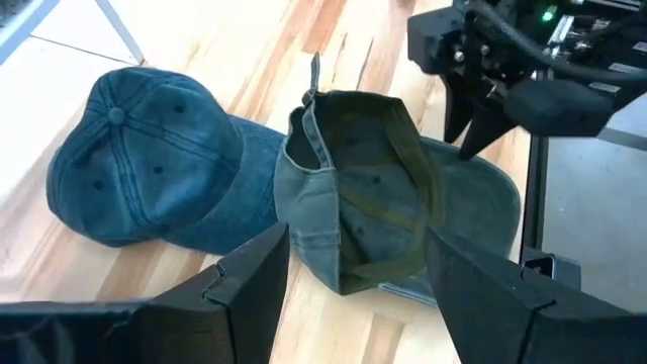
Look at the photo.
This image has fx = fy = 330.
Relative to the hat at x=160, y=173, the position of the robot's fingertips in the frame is lower.
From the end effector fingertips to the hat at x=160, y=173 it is 28.3 cm.
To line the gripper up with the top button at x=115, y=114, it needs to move 21.8 cm left.
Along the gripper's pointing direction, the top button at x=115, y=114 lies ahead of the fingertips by 22.7 cm.
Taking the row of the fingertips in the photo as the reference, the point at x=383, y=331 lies below it.
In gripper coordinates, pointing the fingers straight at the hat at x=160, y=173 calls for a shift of 17.8 cm left and 4.6 cm down.
